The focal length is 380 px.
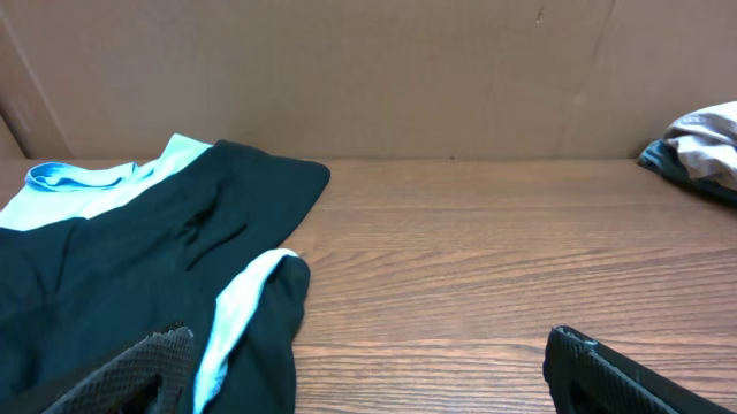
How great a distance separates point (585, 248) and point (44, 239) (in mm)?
562

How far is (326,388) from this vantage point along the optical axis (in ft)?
0.87

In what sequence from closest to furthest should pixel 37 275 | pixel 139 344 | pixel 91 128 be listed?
1. pixel 139 344
2. pixel 37 275
3. pixel 91 128

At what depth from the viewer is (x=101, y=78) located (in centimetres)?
53.5

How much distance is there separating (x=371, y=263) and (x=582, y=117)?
44.4cm

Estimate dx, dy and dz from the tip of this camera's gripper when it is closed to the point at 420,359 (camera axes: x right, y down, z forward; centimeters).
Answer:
(4.1, 8.3, 19.3)

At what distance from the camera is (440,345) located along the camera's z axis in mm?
300

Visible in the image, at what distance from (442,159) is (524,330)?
1.193 ft

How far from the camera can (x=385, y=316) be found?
1.067ft

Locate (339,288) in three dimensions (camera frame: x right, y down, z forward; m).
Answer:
(-0.029, 0.076, 0.356)

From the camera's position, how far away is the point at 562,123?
1.965 feet

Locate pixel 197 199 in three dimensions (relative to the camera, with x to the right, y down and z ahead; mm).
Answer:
(-201, -10, 436)

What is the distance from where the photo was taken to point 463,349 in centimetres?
29.7

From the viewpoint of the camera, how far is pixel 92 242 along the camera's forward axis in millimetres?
361

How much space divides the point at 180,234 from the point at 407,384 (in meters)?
0.25

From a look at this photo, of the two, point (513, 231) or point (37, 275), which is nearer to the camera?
point (37, 275)

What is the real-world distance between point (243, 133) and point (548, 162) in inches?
19.77

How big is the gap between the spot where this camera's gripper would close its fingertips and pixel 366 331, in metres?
0.23

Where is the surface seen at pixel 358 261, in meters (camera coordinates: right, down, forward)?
(-0.011, 0.056, 0.389)

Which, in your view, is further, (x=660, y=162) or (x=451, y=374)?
(x=660, y=162)

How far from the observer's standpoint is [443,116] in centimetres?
58.4

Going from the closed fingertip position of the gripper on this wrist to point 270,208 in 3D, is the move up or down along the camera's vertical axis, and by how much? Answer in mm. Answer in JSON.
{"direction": "up", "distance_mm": 33}

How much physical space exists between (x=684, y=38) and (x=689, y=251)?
325 mm

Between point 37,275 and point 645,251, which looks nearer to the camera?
point 37,275

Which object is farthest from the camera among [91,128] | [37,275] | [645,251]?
[91,128]

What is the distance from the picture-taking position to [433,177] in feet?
1.85

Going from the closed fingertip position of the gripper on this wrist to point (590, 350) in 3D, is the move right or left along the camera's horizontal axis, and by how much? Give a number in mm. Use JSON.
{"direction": "right", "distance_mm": 48}
